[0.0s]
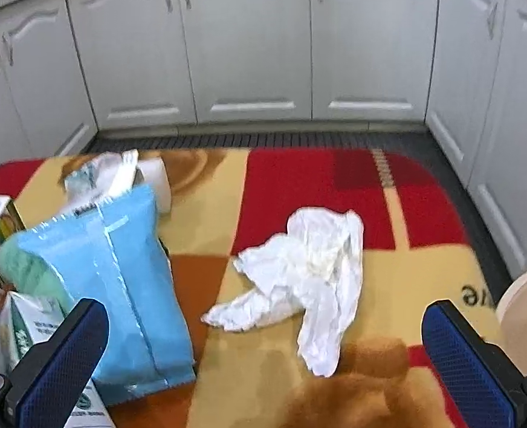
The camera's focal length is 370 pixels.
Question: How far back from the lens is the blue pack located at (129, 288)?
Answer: 185 mm

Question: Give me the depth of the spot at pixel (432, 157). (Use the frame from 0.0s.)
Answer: 1247 mm

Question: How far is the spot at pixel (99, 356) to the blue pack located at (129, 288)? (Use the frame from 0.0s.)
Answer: 90 mm

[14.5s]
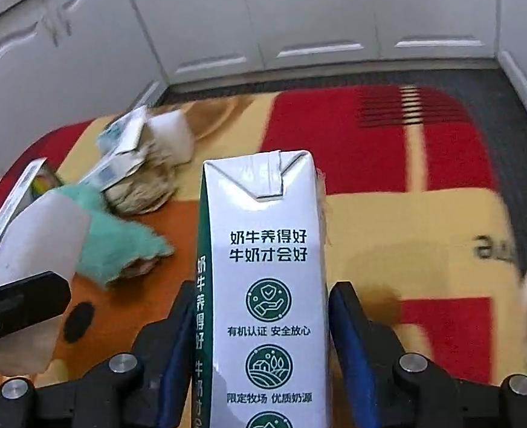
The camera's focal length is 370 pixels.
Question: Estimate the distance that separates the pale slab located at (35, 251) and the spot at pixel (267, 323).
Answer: 118 mm

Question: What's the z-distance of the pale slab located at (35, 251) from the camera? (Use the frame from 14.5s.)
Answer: 148 mm

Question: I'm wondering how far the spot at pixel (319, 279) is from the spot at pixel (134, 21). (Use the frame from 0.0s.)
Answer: 1316 mm

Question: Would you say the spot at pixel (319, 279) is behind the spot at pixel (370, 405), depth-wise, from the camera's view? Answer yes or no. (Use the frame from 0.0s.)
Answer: Yes

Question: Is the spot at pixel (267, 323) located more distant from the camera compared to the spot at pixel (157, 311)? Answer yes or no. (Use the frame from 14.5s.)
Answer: No

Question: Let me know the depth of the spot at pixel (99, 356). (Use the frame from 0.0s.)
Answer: 98 mm

